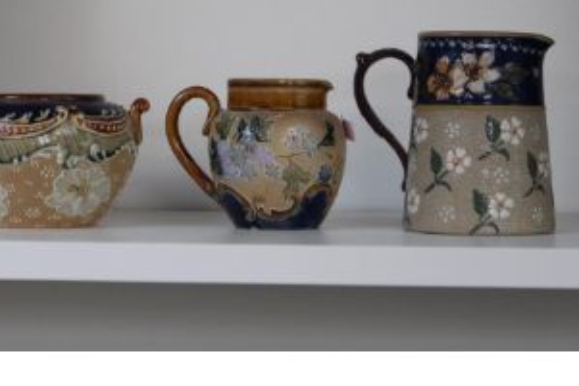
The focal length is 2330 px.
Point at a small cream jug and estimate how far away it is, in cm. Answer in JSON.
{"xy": [472, 133], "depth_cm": 143.3}
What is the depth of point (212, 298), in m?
1.621
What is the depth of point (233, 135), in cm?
145.0
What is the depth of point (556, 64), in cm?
160.2
